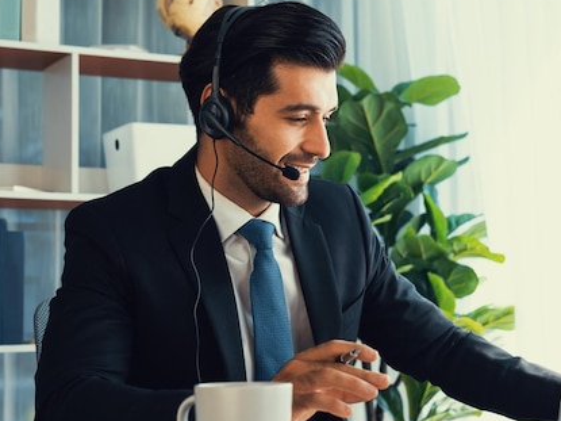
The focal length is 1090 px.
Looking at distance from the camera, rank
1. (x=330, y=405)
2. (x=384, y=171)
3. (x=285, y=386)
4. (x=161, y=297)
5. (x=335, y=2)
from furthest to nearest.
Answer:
1. (x=335, y=2)
2. (x=384, y=171)
3. (x=161, y=297)
4. (x=330, y=405)
5. (x=285, y=386)

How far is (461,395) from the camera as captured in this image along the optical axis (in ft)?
5.31

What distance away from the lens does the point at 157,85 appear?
133 inches

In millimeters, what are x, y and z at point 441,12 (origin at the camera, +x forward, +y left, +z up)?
(3335, -495, 608)

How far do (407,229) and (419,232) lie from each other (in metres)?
0.30

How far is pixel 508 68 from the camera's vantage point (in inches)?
117

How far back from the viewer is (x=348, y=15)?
3.69 meters

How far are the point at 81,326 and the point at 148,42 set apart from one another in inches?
80.3

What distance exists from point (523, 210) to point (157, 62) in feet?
3.45

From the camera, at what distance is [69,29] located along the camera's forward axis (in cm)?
325

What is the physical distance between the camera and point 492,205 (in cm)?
304

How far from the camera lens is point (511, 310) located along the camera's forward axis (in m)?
2.88

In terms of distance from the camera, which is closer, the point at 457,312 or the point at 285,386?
the point at 285,386

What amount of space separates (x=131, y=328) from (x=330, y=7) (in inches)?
93.8

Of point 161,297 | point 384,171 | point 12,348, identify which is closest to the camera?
point 161,297

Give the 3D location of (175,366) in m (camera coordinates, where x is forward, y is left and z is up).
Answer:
(1.54, 0.15, -0.22)

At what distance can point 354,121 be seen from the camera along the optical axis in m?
3.12

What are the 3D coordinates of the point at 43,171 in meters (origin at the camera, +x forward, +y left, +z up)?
(2.93, 0.63, 0.10)

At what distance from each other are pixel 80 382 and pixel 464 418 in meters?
2.24

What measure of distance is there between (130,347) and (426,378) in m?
0.48

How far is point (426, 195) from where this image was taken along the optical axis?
2.99 meters

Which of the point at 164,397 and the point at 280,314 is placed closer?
the point at 164,397

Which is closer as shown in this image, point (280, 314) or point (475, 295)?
point (280, 314)
